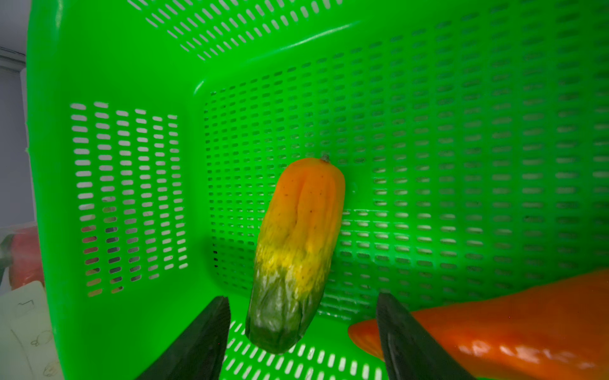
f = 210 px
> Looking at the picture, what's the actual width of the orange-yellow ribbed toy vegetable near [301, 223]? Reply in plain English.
I'd put it at 0.044 m.
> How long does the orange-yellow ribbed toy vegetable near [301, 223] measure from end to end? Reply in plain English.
Best guess, 0.114 m.
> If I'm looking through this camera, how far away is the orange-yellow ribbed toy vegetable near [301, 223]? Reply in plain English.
It's 0.120 m away.
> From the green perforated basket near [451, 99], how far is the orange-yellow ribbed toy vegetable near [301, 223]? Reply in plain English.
approx 0.106 m
